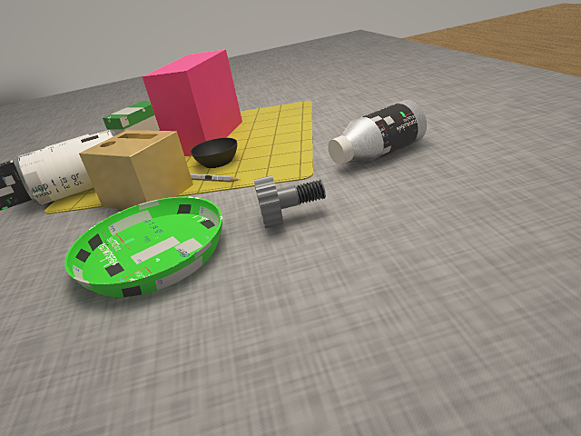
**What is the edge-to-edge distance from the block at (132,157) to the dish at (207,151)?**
about 4 cm

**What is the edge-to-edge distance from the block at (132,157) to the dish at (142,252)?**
about 1 cm

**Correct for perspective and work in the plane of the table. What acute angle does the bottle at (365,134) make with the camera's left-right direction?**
about 33°

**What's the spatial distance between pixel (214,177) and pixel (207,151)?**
about 9 cm

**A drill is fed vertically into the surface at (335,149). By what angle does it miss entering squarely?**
about 90°

